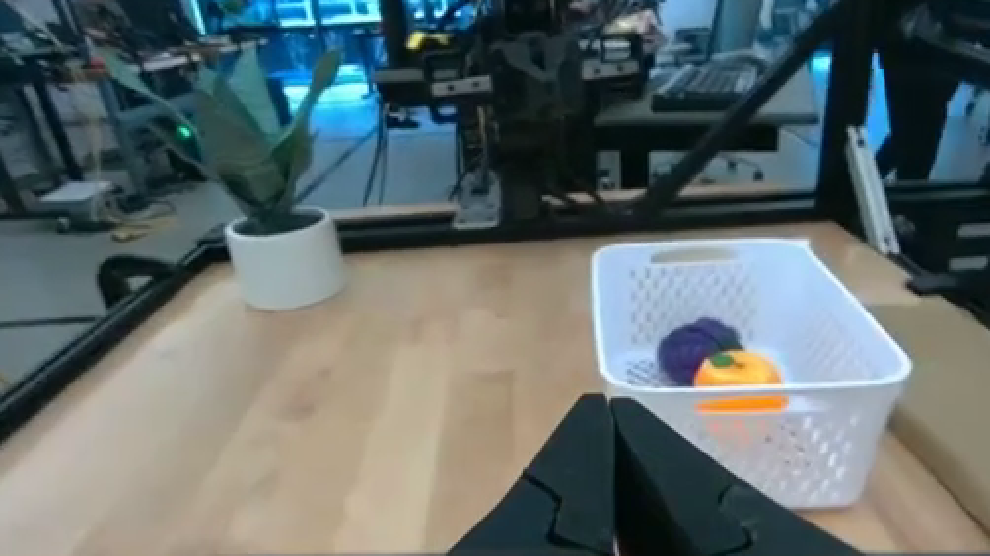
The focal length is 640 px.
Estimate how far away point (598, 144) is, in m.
1.084
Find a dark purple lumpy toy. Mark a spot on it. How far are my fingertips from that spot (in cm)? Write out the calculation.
Where the fingertips would meet: at (616, 430), depth ≈ 11.0 cm
Dark purple lumpy toy: at (707, 336), depth ≈ 42.0 cm
Ahead = object depth − fingertip depth = 42.0 − 11.0 = 31.0 cm
Right of the fingertips ≈ 8.8 cm
Down from the fingertips ≈ -0.8 cm
Total distance = √(ahead² + right² + down²) = √(31.0² + 8.8² + (-0.8)²) = 32.2 cm
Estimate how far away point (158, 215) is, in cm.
355.1
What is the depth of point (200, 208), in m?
3.676
